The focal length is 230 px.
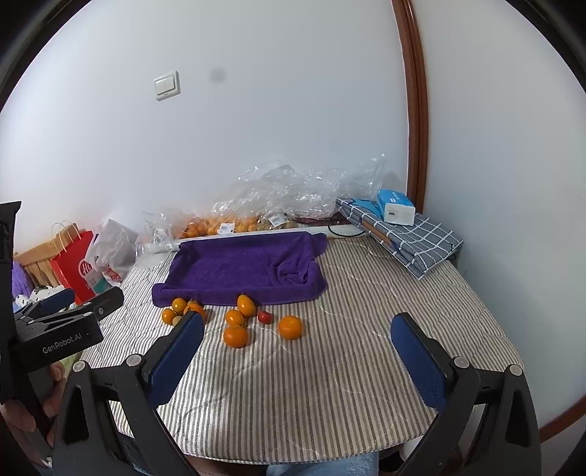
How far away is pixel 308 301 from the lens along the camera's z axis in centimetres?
42.5

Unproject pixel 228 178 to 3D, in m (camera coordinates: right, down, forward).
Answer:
(-0.224, -0.229, 0.681)

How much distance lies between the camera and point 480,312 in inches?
13.08

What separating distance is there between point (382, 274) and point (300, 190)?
357mm

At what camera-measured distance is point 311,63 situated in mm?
509

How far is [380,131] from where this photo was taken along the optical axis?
63.5cm

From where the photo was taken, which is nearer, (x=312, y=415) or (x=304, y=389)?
(x=312, y=415)

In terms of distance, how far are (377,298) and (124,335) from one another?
53.9 cm

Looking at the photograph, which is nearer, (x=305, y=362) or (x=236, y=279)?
(x=305, y=362)

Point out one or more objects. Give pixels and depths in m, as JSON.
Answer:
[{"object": "blue-white box", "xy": [397, 212], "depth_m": 0.552}, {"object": "small red fruit", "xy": [264, 317], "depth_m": 0.378}, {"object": "checked folded cloth", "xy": [410, 238], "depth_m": 0.500}, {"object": "purple towel-lined tray", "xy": [242, 267], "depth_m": 0.521}, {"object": "oval orange fruit", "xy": [246, 305], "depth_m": 0.392}]

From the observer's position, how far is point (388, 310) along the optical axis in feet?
1.27

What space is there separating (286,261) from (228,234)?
0.20 m

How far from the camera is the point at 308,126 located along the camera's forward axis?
62.0cm

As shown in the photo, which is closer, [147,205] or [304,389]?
[304,389]

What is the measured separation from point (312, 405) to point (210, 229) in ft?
1.91

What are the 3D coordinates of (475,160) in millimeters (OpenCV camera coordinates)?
(449, -222, 403)

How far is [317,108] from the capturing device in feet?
1.94

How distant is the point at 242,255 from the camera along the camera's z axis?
1.850ft
